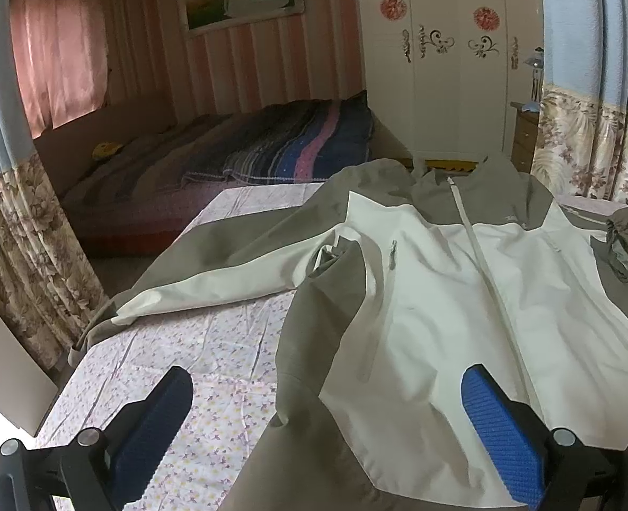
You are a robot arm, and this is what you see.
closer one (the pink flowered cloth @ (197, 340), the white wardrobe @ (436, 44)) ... The pink flowered cloth.
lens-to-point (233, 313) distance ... 38 centimetres.
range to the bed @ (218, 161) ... 160 centimetres.
